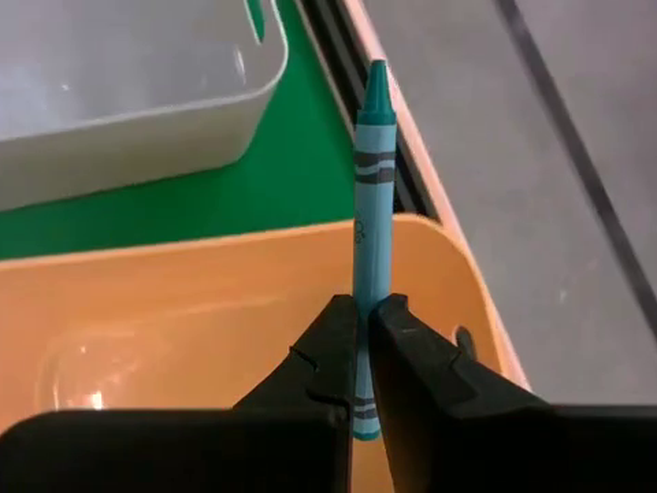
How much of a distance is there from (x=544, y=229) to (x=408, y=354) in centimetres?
141.7

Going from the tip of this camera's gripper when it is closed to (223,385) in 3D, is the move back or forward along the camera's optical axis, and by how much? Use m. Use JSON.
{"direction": "forward", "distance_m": 0.110}

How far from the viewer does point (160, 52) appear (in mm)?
255

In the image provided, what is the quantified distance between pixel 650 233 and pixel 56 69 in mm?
1698

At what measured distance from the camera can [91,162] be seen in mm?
193

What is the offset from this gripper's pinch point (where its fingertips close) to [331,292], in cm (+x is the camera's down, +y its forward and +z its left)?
(0.6, 13.2, 0.8)

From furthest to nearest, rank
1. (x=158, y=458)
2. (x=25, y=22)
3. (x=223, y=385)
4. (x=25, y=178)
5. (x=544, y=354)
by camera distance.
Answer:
(x=544, y=354), (x=25, y=22), (x=223, y=385), (x=25, y=178), (x=158, y=458)

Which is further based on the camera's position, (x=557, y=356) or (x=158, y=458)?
(x=557, y=356)

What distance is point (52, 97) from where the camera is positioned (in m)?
0.23

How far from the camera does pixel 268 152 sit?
0.848 ft

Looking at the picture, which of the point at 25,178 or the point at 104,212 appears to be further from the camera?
the point at 104,212

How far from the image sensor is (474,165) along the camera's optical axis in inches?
52.38

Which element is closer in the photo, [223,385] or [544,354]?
[223,385]

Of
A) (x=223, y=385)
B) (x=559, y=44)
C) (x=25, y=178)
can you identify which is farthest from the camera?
(x=559, y=44)

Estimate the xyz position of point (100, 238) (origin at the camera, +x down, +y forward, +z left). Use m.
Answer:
(-0.004, 0.225, 0.116)

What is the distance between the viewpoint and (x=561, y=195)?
1.39m

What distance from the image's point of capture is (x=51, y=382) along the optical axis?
202mm

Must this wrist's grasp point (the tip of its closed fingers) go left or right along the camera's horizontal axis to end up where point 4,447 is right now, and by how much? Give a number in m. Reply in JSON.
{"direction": "left", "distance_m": 0.037}

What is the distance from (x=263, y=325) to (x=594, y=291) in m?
1.39

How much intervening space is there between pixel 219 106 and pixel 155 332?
0.372 ft

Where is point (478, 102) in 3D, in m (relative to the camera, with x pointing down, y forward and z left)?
(-0.454, 1.392, -0.471)

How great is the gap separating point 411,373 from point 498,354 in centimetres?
12.1

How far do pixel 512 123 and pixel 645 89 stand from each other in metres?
0.63

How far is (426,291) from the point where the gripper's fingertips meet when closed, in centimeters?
10.5

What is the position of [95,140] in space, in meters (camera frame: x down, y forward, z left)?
(-0.042, 0.174, 0.092)

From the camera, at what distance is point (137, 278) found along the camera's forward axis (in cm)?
17.4

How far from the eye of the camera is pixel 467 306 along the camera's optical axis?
187 millimetres
